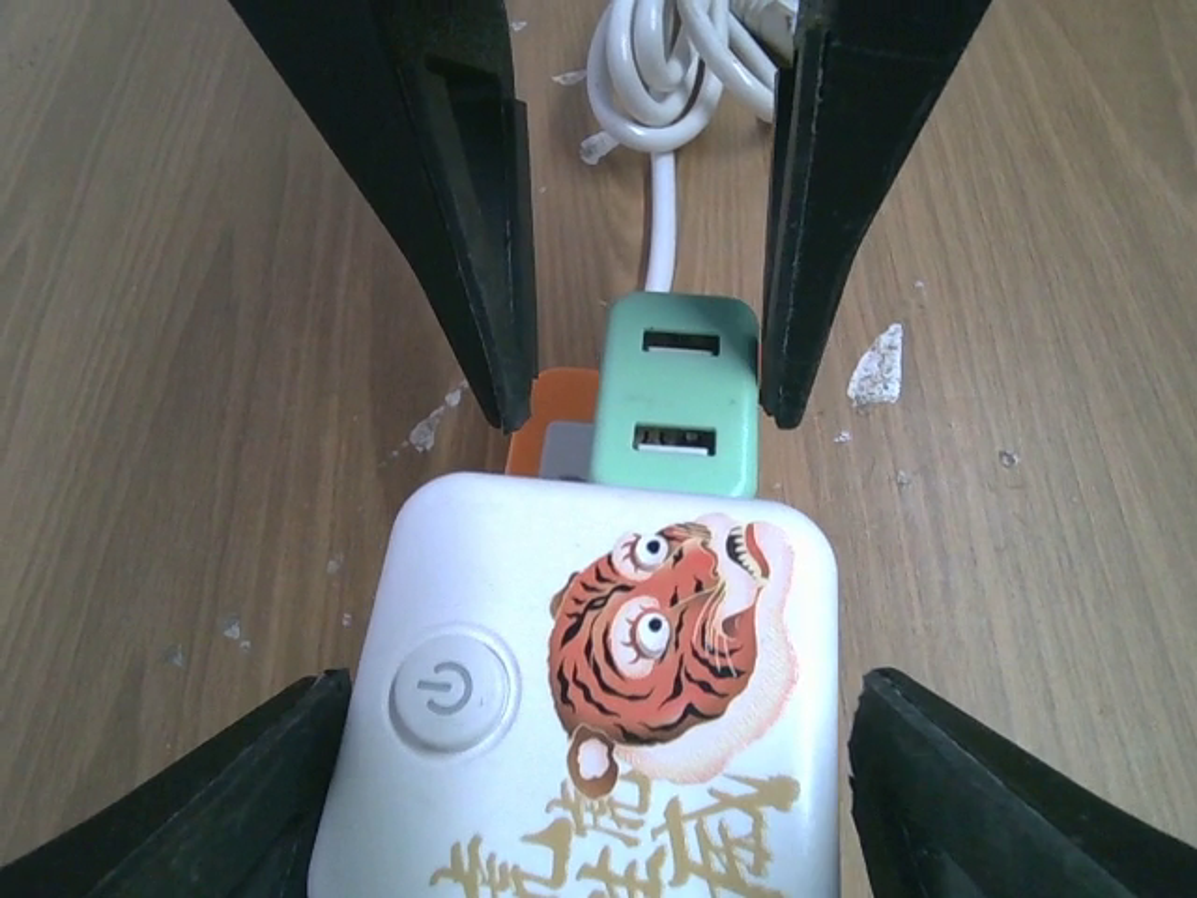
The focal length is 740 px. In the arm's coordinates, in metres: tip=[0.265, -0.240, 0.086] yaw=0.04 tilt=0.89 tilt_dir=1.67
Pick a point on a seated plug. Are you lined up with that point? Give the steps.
Seated plug: at (674, 393)
Where the gripper would land if lowered straight down: (601, 720)
Offset right in the picture ≈ 0.012 m
Offset up in the picture ≈ 0.048 m
Picture right, in the arm's axes = (cos(yaw), sin(yaw)) = (cos(0.04), sin(0.04)) = (0.999, 0.040)
Picture up, in the arm's axes = (-sin(yaw), cos(yaw)) = (-0.040, 0.999)
Move = offset right × picture right + offset up × picture up = 0.012 × (0.999, 0.040) + 0.048 × (-0.040, 0.999) = (0.010, 0.048) m
Goal = tip + move = (0.265, -0.240) + (0.010, 0.048) = (0.275, -0.192) m
Length of the move = √(0.010² + 0.048²) = 0.049 m
Lined up (within 0.02 m)? 0.049 ≥ 0.02, so no
